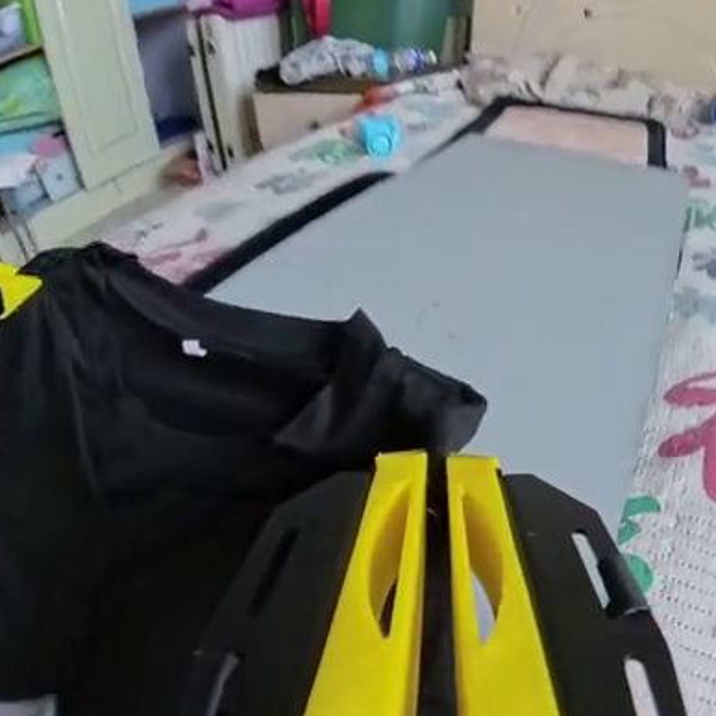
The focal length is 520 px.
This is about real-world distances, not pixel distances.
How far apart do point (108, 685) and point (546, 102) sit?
169.1 centimetres

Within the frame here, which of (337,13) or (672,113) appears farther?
(337,13)

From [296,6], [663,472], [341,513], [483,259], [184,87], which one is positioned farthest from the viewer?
[184,87]

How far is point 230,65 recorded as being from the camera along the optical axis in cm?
218.4

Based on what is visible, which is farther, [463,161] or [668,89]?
[668,89]

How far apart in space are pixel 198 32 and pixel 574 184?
2.079m

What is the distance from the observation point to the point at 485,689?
0.059 meters

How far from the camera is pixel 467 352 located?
0.517 m

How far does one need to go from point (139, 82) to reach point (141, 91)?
0.053 metres

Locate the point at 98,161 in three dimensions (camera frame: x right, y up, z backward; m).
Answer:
(-1.383, 1.076, -2.586)

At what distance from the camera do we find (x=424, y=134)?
4.132ft

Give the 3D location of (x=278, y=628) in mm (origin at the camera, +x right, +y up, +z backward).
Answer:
(-13, -40, -72)

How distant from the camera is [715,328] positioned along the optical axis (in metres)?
0.535

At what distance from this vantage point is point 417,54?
1.818 m

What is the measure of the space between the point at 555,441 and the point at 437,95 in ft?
4.982

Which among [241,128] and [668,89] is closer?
[668,89]

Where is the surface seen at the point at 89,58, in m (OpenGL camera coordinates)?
(-1.375, 1.550, -2.308)

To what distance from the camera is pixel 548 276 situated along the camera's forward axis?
63.1cm

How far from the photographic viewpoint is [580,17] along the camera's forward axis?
1.642 metres

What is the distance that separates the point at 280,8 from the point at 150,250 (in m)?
1.860

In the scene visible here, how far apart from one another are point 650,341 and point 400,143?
869mm

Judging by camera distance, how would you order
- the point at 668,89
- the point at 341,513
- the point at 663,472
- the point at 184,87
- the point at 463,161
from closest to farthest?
the point at 341,513
the point at 663,472
the point at 463,161
the point at 668,89
the point at 184,87

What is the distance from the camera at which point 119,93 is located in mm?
2519
